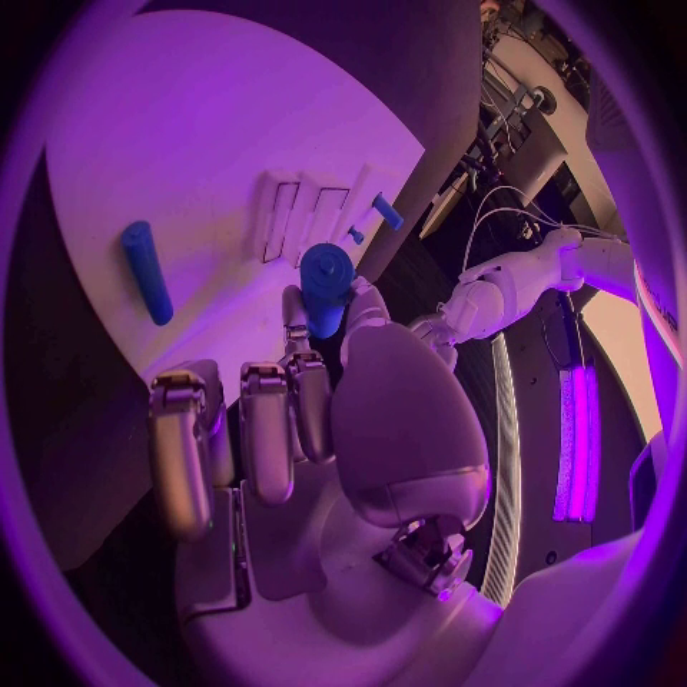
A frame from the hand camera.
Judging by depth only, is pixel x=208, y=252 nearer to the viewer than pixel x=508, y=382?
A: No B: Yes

B

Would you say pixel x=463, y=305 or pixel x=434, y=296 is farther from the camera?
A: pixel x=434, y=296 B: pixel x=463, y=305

A

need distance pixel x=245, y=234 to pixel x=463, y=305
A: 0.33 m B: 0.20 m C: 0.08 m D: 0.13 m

A

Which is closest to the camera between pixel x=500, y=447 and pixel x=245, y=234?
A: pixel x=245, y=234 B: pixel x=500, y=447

A

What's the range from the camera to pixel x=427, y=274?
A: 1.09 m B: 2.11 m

B

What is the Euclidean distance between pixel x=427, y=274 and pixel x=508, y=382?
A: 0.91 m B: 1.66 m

B

